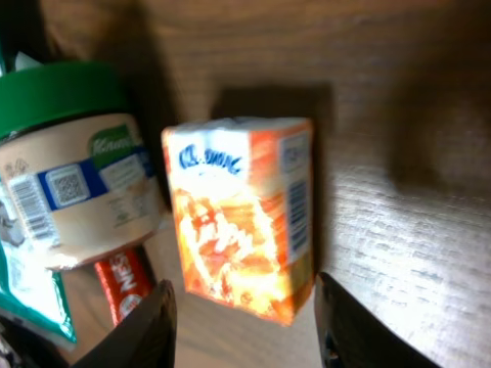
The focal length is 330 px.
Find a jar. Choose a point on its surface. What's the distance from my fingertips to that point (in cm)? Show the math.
Where the fingertips would meet: at (236, 304), depth ~ 9.5 cm
Jar: at (69, 153), depth ~ 13.3 cm
Ahead = object depth - fingertip depth = 13.3 - 9.5 = 3.8 cm
Right of the fingertips ~ -6.7 cm
Down from the fingertips ~ -4.6 cm
Straight-line distance = sqrt(ahead**2 + right**2 + down**2) = sqrt(3.8**2 + (-6.7)**2 + (-4.6)**2) = 9.0 cm
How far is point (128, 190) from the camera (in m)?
0.146
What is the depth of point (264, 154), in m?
0.099
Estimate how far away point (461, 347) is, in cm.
11.0
